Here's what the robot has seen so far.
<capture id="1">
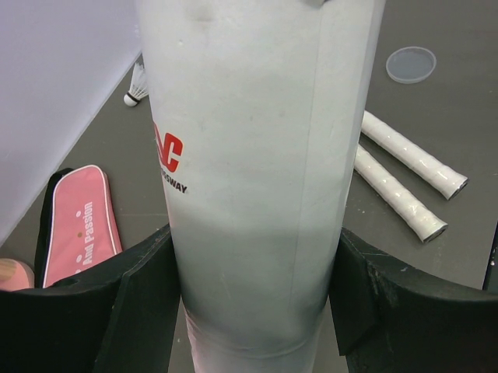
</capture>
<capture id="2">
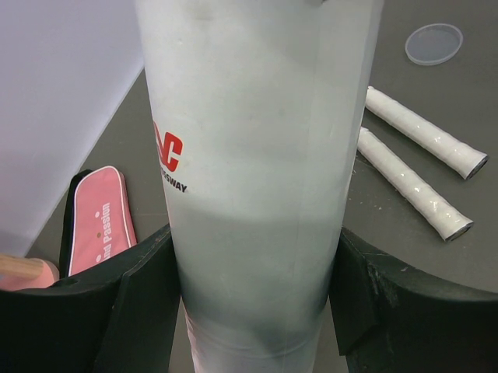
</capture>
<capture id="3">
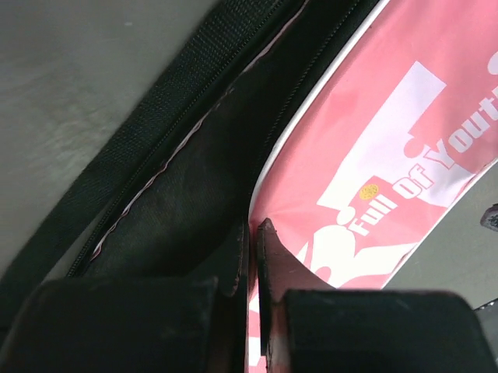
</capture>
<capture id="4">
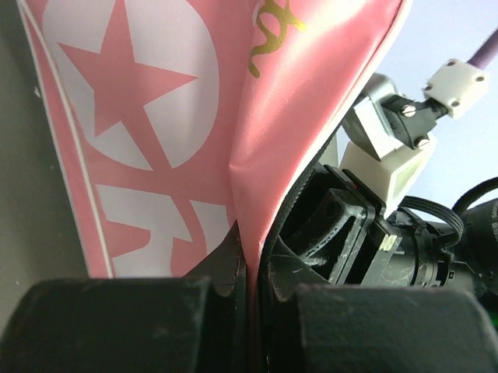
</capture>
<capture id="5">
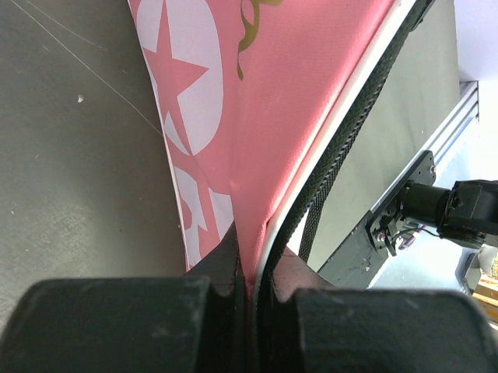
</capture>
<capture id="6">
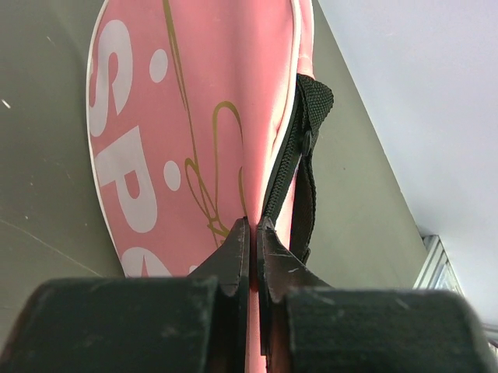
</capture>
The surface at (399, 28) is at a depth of 0.566 meters.
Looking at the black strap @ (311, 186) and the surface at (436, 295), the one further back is the black strap @ (311, 186).
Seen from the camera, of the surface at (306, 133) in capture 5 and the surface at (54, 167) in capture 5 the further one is the surface at (54, 167) in capture 5.
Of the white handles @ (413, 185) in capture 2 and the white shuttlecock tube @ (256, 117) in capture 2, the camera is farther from the white handles.
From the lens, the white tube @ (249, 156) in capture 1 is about 0.072 meters away.
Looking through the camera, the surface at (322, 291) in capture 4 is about 0.033 meters away.
